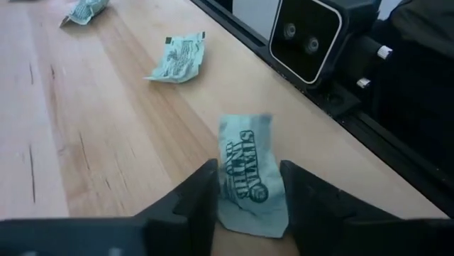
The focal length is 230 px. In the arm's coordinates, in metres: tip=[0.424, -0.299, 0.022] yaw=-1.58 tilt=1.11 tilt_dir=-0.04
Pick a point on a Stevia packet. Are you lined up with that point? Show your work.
Stevia packet: pixel (246, 174)
Going straight down, the gripper lands at: (250, 170)
Gap right in the picture ≈ -0.003 m
Gap up in the picture ≈ -0.009 m
Picture right, in the arm's axes = (cos(yaw), sin(yaw)) = (cos(-1.58), sin(-1.58)) = (-0.009, -1.000)
Picture up, in the arm's axes = (-sin(yaw), cos(yaw)) = (1.000, -0.009)
Move = gap right · picture right + gap up · picture up = -0.003 · (-0.009, -1.000) + (-0.009) · (1.000, -0.009) = (-0.009, 0.003) m
Target = tip + move = (0.424, -0.299) + (-0.009, 0.003) = (0.415, -0.296) m
Length of the move = √((-0.009)² + 0.003²) = 0.009 m
Lined up (within 0.02 m)? 0.009 < 0.02, so yes
